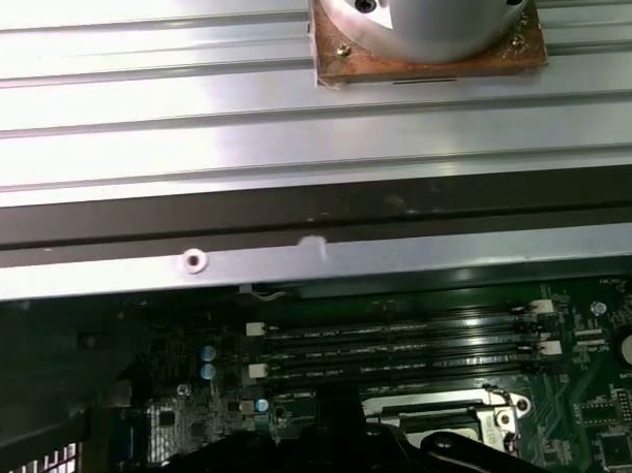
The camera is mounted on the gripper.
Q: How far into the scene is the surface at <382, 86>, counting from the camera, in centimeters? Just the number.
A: 27.9
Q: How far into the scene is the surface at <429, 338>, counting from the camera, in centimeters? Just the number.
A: 21.8
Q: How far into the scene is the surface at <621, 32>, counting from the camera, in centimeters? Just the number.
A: 29.0
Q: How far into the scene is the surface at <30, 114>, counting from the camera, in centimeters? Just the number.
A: 27.0
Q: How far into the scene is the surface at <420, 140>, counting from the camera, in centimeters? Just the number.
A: 27.1
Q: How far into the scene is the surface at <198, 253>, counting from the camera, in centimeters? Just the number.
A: 7.9
